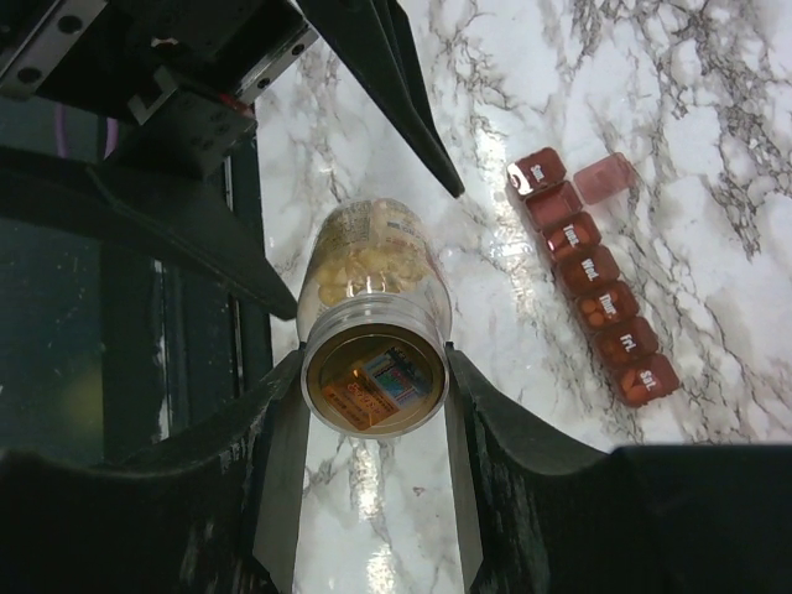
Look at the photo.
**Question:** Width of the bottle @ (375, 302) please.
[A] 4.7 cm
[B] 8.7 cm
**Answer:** A

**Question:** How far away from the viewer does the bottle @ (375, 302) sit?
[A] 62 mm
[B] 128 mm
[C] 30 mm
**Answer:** B

